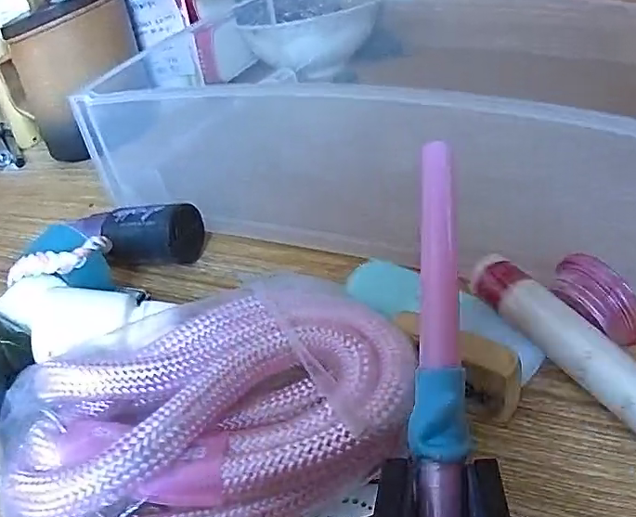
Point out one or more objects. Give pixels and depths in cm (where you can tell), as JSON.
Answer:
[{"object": "bagged pink rope", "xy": [191, 426]}, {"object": "pink pot", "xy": [601, 293], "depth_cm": 15.8}, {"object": "white stick", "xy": [601, 361], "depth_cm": 14.2}, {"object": "pink pen", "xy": [437, 260], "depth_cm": 13.5}]

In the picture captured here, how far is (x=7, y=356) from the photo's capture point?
170 mm

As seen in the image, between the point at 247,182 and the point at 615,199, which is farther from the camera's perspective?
the point at 247,182

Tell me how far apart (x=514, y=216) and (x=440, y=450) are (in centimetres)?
9.5

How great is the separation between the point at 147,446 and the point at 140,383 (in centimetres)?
2.4

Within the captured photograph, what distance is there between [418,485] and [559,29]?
252mm

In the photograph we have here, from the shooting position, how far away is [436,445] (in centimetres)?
10.8

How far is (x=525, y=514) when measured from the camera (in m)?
0.129

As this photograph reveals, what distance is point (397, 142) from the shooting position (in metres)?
0.179

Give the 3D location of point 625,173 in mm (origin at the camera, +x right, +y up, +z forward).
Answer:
(84, 26, 144)

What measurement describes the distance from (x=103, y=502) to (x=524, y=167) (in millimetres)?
145

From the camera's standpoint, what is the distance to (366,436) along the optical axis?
0.127 meters

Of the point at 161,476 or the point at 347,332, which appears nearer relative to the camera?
the point at 161,476

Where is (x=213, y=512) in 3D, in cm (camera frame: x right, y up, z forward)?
(-2.6, -5.7, 12.3)

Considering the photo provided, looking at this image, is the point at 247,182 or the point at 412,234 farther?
the point at 247,182

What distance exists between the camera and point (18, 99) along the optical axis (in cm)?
40.7

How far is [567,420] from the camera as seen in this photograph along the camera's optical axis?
149 millimetres

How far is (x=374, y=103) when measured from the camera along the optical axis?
17.2 cm
